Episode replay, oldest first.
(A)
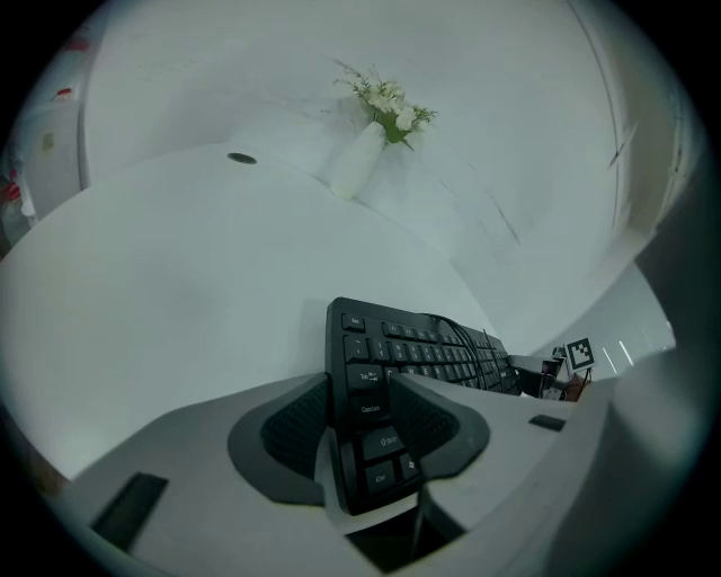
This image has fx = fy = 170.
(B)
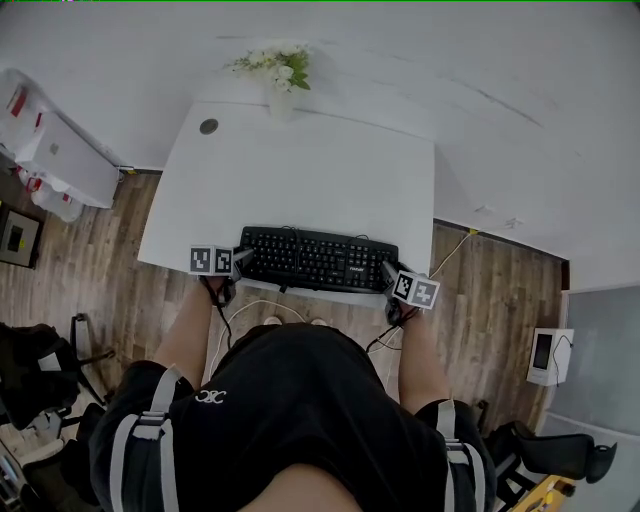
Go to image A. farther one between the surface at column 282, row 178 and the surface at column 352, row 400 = the surface at column 282, row 178
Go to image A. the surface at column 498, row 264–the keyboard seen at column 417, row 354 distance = 37in
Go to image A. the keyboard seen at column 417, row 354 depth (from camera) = 5in
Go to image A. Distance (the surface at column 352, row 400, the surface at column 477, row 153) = 28in
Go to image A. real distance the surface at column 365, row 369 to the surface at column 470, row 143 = 26in
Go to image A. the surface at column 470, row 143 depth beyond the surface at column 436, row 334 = 8in
